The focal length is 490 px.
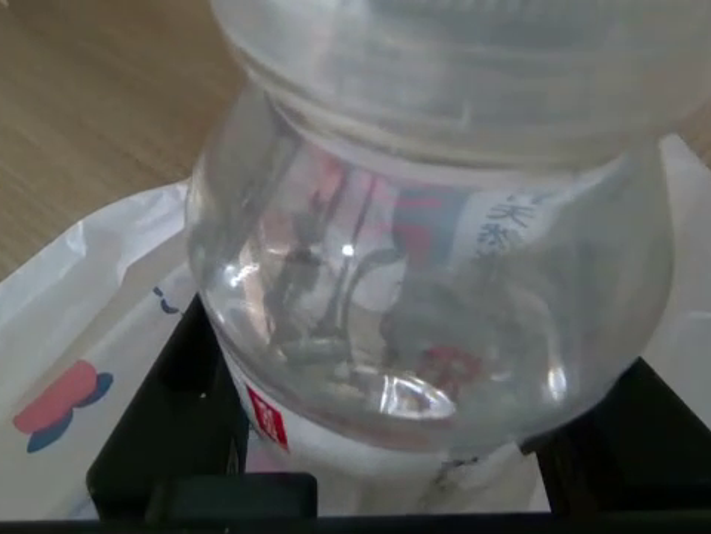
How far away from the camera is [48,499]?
15.0 cm

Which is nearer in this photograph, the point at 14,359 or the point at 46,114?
the point at 14,359

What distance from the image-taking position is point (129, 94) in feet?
1.043

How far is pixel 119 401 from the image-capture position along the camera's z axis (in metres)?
0.167

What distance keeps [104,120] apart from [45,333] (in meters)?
0.192

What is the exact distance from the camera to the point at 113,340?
0.168 metres

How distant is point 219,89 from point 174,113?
3.7 cm

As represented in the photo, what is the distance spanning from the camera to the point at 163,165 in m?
0.279

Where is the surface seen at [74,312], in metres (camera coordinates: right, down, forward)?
(-0.099, 0.016, 0.165)

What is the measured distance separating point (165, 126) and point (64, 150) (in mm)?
61

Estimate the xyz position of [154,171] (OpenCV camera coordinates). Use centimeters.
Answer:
(-11.7, -5.6, 27.6)

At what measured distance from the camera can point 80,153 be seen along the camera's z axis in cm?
28.4

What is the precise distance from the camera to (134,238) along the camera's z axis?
0.171 metres

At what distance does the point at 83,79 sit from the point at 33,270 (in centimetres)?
22.5

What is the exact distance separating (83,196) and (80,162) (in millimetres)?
30

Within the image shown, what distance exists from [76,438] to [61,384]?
0.74 inches

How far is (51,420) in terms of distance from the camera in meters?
0.155

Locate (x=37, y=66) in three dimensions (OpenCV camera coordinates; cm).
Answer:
(-23.0, -14.5, 33.5)

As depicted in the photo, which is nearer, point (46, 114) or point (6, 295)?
point (6, 295)

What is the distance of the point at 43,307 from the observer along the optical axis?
0.160 metres
